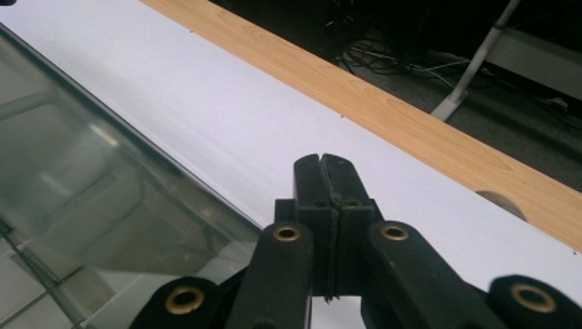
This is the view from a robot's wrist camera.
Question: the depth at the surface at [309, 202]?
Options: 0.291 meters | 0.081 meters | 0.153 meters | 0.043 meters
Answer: 0.081 meters

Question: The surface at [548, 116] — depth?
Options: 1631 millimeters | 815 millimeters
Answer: 1631 millimeters

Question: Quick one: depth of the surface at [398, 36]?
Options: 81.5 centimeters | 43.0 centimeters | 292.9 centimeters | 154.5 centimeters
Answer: 154.5 centimeters

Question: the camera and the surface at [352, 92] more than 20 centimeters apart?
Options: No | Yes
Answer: Yes

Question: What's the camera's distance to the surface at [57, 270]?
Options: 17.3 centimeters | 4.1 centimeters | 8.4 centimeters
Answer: 17.3 centimeters

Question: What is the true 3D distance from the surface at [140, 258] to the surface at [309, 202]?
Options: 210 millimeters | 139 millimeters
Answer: 139 millimeters

